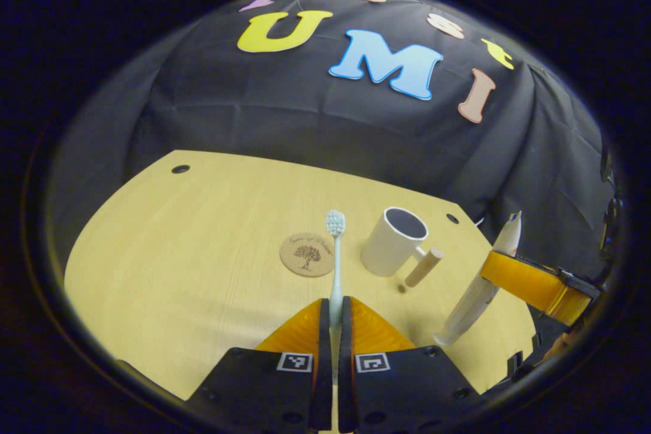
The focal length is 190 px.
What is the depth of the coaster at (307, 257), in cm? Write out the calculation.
Physical size ≈ 9.6 cm
Edges: (279, 254), (333, 254)
Apparent size = 333 − 279 = 54 px
Distance = focal length × physical size / apparent size = 190 × 9.6 / 54 = 33.8 cm
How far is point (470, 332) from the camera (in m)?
0.27
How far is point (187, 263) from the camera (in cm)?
24.0
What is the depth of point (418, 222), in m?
0.33
